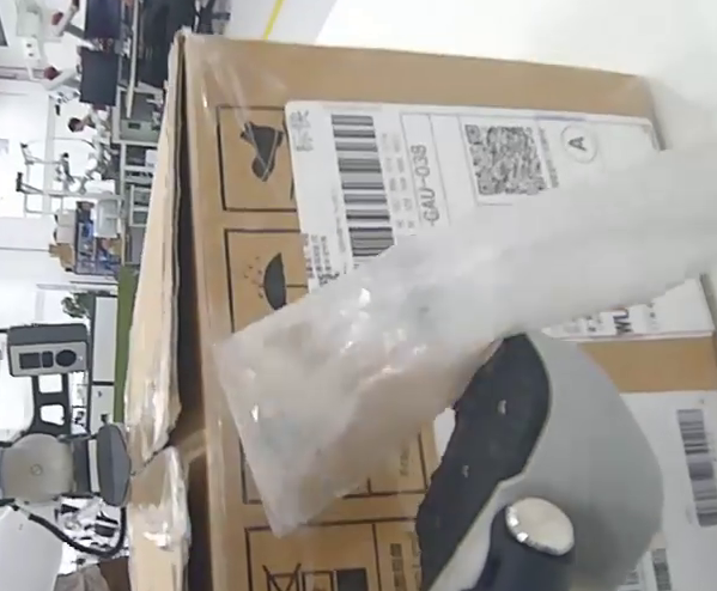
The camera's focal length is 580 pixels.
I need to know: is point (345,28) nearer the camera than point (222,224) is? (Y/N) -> N
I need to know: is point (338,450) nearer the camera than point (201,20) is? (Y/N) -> Y
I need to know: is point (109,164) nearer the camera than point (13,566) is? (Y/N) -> N
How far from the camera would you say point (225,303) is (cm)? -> 14.6
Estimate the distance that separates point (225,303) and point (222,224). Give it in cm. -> 2.2
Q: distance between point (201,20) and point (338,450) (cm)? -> 494.8
